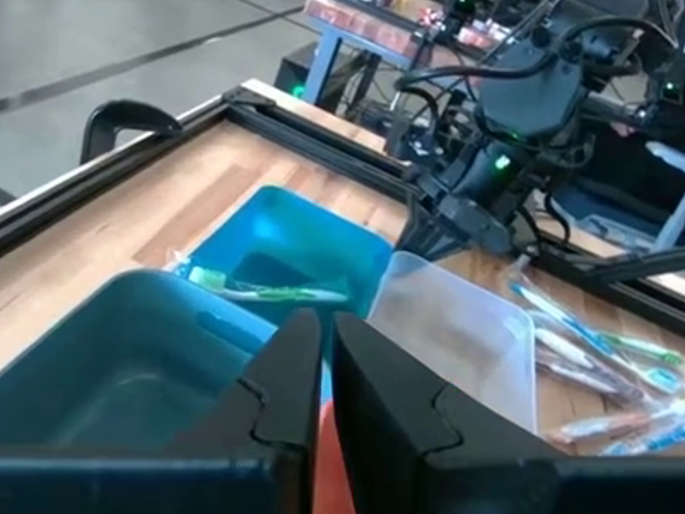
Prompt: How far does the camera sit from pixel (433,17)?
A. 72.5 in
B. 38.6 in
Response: A.

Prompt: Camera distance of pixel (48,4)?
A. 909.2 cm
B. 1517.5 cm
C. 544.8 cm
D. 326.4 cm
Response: D.

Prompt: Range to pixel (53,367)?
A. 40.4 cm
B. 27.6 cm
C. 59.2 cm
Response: B.

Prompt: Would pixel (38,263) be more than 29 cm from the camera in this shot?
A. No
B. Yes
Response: B.

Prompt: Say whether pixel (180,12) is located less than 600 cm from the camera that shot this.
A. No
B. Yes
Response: B.

